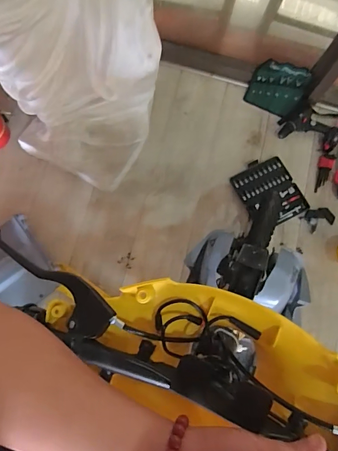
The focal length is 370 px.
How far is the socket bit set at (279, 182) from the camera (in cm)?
143.6
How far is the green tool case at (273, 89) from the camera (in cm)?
148.3
